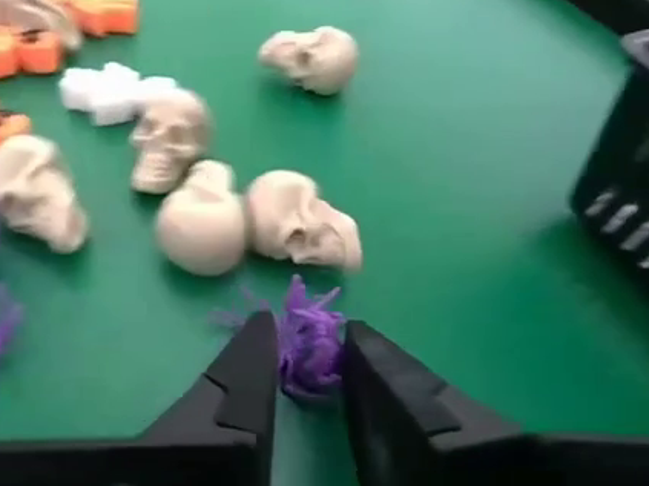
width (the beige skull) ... 2.8 centimeters
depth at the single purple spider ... 11.7 centimeters
